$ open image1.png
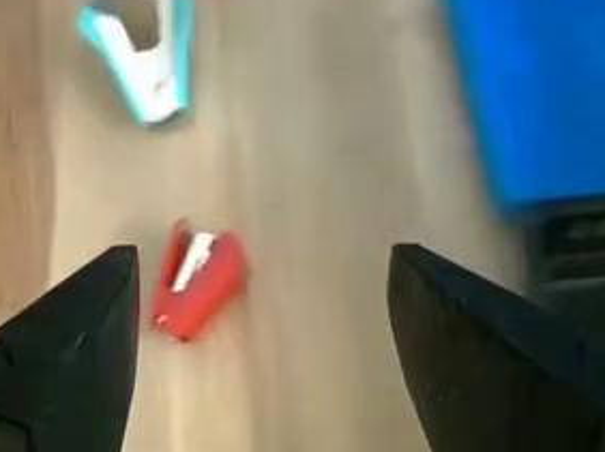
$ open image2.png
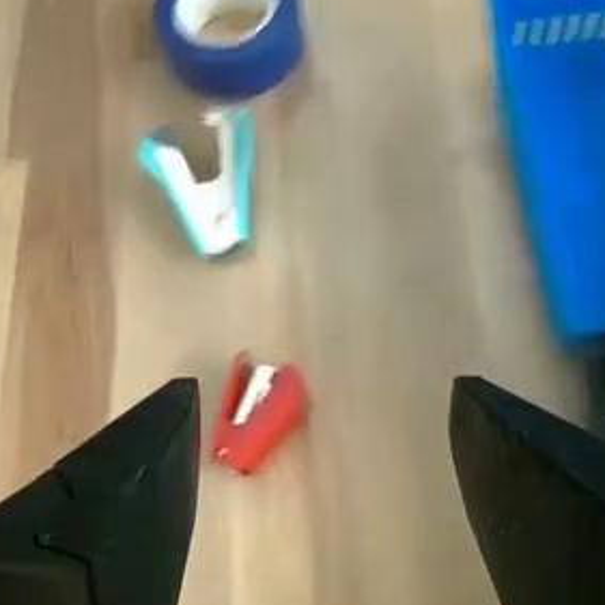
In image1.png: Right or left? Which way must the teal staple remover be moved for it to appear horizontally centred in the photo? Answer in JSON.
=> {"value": "right"}
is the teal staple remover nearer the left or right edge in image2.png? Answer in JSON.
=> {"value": "left"}
